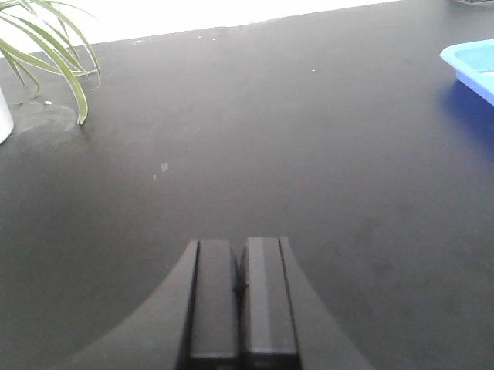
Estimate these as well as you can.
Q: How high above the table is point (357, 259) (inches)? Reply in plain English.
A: Its height is 0.0 in.
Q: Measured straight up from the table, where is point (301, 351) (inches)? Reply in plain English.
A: It's 6.2 in up.
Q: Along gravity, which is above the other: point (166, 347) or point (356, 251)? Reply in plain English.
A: It's point (166, 347).
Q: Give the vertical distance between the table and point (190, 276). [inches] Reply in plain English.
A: It's 5.9 in up.
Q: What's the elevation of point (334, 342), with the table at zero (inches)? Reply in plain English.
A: Its height is 6.1 in.
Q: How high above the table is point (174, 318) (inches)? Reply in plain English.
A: It's 6.2 in up.
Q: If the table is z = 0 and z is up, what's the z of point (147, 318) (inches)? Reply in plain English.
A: It's 6.2 in up.
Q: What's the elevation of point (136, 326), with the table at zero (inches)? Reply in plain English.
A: It's 6.3 in up.
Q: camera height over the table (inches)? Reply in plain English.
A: The camera is at 8.9 in.
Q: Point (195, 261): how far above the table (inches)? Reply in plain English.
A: Its height is 5.7 in.
